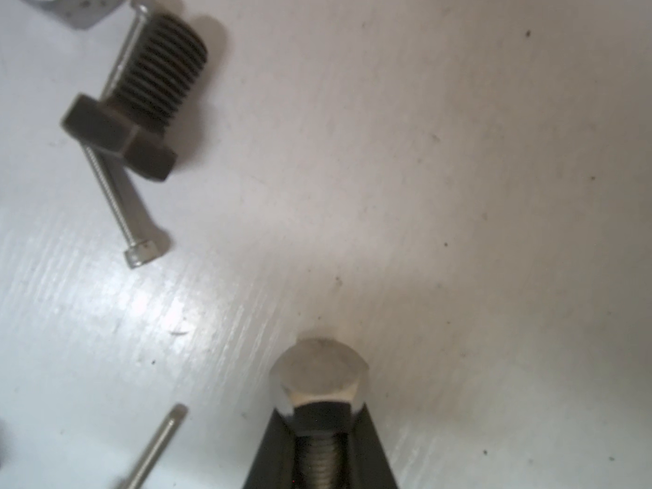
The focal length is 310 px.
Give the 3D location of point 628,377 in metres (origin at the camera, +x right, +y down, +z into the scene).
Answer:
(0.101, 0.042, 0.108)

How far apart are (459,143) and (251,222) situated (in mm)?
63

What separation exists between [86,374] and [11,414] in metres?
0.02

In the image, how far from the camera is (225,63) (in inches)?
3.15

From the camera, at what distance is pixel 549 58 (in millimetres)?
89

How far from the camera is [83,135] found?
61 millimetres

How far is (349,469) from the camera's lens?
70mm

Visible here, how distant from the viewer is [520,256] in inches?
3.84

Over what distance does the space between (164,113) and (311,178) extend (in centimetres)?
3.9

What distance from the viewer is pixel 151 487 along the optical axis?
97 millimetres

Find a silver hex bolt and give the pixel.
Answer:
[320,372]

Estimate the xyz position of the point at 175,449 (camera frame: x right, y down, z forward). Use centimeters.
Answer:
(-4.5, 5.8, 9.6)

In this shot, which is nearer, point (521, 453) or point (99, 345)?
point (99, 345)

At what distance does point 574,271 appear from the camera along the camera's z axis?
100 millimetres

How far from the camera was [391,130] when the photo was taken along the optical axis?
87 millimetres

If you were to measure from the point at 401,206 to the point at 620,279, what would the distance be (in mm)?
76

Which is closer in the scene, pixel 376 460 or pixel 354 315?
pixel 376 460

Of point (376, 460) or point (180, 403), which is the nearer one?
point (376, 460)
